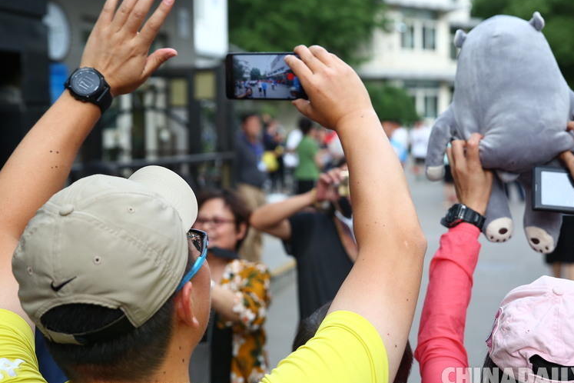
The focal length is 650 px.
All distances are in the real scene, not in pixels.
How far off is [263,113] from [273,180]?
26.8 feet

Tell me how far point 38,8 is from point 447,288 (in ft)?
15.6

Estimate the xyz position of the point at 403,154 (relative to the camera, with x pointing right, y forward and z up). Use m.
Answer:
(2.44, 13.69, 0.78)

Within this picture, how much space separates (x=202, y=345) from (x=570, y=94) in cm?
192

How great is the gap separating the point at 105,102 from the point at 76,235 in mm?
665

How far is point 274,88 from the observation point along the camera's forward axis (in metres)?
1.79

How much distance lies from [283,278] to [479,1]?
3271 centimetres

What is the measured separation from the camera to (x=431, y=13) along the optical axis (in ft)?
123

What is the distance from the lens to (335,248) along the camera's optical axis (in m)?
3.57

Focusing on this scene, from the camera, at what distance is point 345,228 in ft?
11.8

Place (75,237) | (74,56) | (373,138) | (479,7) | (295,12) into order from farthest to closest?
(479,7) > (295,12) > (74,56) > (373,138) > (75,237)

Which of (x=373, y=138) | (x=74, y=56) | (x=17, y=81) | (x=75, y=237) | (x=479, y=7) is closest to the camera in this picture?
(x=75, y=237)

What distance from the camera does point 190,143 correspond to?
893 centimetres

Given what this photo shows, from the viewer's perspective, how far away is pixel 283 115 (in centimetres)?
3475

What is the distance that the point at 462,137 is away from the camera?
2.03m

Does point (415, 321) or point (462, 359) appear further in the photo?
point (415, 321)

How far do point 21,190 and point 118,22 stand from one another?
1.67 ft

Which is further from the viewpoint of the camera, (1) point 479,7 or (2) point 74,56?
(1) point 479,7

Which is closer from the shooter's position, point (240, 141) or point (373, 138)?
point (373, 138)

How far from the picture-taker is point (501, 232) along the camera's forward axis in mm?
1910

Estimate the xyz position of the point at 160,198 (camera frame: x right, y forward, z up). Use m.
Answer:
(-0.25, 1.29, -0.01)

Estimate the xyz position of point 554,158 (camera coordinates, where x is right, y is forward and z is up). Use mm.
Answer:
(805, 1944, 98)

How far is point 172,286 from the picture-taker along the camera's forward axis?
1.25 m
